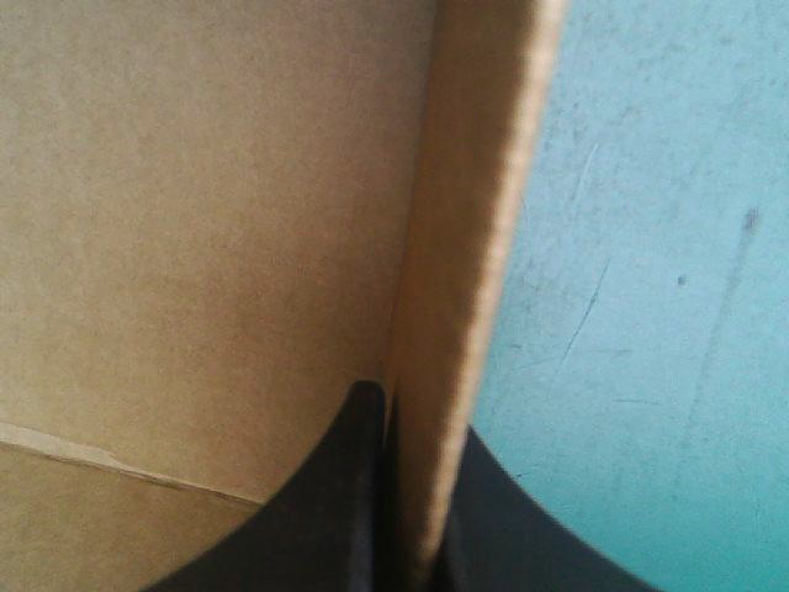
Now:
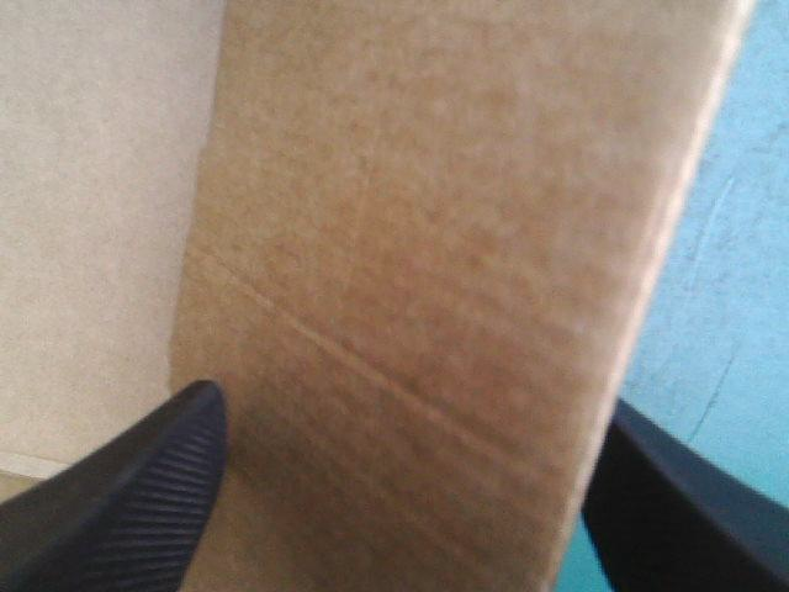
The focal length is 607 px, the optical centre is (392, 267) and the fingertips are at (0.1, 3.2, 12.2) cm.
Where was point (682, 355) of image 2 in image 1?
[570, 266]
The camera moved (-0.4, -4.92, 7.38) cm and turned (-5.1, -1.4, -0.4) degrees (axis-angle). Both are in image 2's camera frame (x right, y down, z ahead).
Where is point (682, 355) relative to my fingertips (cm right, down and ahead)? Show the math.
Match in image 1: (570, 266)
Lens distortion: small
Without the rotation = (570, 266) rotated by (5.1, 1.4, 0.4) degrees = (587, 213)
Disparity in y = 213 - 355 = -142 px
Pixels from centre = 213 - 267 = -54 px
Depth = (focal length * move down - pixels from centre * move ahead) / disparity = (607 * (-4.92) - (-54) * 7.38) / (-142) = (-2986.44 - (-398.52)) / (-142) = -2587.92 / (-142) = 18.2 cm
Right of the camera = (x - centre x) * depth / focal length = (682 - 392) * 18.2 / 607 = 8.7 cm
Down from the camera = (y - centre y) * depth / focal length = (355 - 267) * 18.2 / 607 = 2.6 cm
Offset = (right, down, depth) - fingertips = (8.7, 2.6, 18.2) - (0.1, 3.2, 12.2) = (8.6, -0.6, 6.0) cm
Between the fingers? no
